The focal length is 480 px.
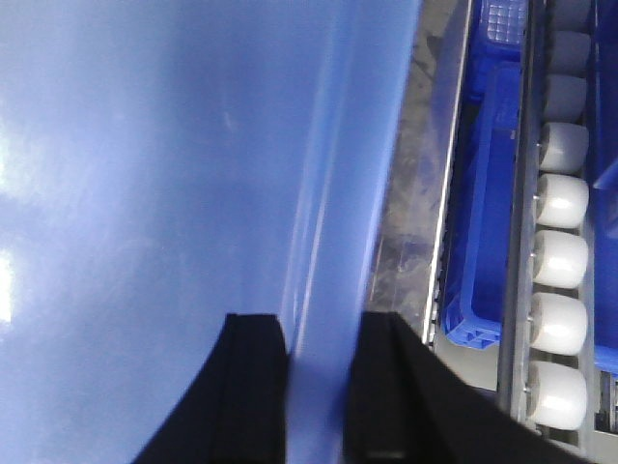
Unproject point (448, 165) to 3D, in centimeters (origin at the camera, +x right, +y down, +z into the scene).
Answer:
(7.4, -2.7, 25.2)

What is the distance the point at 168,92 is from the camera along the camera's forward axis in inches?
7.85

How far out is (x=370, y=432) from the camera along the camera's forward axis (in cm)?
7.6

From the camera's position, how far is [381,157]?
11.6 centimetres

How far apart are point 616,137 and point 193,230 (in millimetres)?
216

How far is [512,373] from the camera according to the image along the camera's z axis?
29.3 centimetres

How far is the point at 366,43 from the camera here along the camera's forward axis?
12.9 cm

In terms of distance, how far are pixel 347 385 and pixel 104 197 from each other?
0.456ft

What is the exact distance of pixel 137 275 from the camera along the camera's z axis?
188 mm

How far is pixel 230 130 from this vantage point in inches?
7.74

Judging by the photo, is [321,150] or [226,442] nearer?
[226,442]

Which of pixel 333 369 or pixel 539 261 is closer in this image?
pixel 333 369

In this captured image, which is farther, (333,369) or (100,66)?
(100,66)

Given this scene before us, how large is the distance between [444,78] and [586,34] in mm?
119

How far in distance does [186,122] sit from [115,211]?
46 millimetres

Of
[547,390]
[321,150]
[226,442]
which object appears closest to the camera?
[226,442]

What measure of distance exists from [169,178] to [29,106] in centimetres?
6.5

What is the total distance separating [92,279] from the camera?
7.36 inches

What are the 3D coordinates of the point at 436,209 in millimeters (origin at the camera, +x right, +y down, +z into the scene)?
(66, -4, 246)

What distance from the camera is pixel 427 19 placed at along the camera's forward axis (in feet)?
0.95

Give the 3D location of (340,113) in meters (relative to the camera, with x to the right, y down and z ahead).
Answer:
(0.010, -0.032, 0.146)

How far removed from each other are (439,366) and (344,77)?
10.7 centimetres

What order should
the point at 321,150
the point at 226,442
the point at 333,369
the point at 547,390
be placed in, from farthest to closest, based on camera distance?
the point at 547,390
the point at 321,150
the point at 333,369
the point at 226,442
